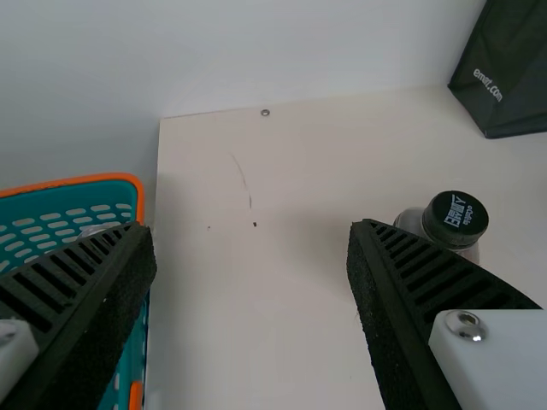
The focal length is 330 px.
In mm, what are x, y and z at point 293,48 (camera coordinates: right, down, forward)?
(29, -217, 475)

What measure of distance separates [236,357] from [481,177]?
0.392 metres

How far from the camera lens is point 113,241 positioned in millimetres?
107

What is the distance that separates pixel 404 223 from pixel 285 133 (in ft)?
0.929

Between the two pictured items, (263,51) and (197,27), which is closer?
(197,27)

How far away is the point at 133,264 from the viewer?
0.336ft

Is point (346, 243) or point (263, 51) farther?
point (263, 51)

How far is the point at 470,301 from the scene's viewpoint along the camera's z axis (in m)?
0.078

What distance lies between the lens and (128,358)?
0.276 meters

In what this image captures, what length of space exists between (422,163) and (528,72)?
0.163m

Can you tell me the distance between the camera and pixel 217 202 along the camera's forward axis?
0.442 m

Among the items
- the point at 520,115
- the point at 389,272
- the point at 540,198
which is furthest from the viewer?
the point at 520,115

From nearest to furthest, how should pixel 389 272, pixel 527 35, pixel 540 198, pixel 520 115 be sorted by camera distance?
pixel 389 272 → pixel 527 35 → pixel 540 198 → pixel 520 115

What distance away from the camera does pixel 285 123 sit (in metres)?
0.520

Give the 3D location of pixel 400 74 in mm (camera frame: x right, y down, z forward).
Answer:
(206, -204, 539)

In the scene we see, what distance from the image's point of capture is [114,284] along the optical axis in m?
0.089

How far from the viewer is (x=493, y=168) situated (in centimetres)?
46.0

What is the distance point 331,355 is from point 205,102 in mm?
400

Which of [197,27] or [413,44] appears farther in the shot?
[413,44]

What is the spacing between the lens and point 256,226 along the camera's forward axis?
41.8 centimetres

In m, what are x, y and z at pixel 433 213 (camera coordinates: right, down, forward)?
(0.110, 0.010, 0.229)

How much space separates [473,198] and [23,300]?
0.839ft

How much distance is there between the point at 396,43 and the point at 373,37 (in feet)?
0.128
